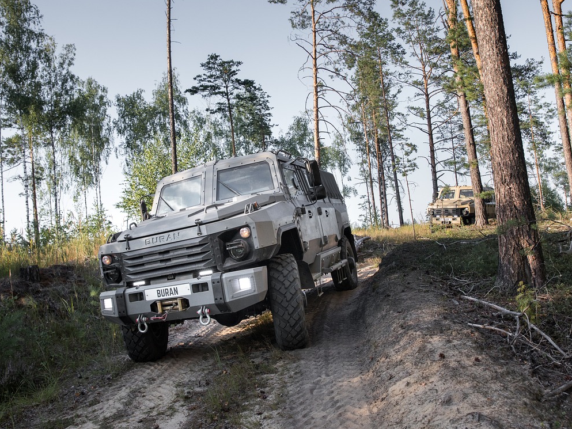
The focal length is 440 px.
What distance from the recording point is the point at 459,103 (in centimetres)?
1422

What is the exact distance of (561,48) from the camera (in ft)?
39.2

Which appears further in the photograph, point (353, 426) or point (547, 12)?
point (547, 12)

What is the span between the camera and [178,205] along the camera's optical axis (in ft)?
19.6

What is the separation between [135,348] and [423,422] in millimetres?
3521

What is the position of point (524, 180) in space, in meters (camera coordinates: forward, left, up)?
(5.26, -2.85, 0.41)

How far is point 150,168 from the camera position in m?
20.9

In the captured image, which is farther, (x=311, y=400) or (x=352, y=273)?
(x=352, y=273)

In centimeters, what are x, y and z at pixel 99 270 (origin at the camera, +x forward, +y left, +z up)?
(945, 407, -122)

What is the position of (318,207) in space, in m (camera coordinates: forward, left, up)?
(6.59, -0.49, 0.11)

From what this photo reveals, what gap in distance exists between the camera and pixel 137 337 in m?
5.10

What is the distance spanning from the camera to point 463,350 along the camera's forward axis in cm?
364

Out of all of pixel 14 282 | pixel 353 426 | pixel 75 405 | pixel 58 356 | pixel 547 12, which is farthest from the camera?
pixel 547 12

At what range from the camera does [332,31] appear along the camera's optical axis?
15.3 meters

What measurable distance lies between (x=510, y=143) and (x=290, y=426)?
4169 mm

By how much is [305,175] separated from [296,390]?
11.4 feet

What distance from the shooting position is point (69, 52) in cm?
2765

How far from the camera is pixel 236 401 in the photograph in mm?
3807

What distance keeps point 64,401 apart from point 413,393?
3.44 metres

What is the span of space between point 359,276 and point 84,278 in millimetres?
5904

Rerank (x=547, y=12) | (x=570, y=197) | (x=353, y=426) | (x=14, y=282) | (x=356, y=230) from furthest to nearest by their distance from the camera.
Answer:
(x=356, y=230) > (x=570, y=197) > (x=547, y=12) > (x=14, y=282) > (x=353, y=426)

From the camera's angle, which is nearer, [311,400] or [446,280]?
[311,400]

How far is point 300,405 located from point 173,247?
78.7 inches
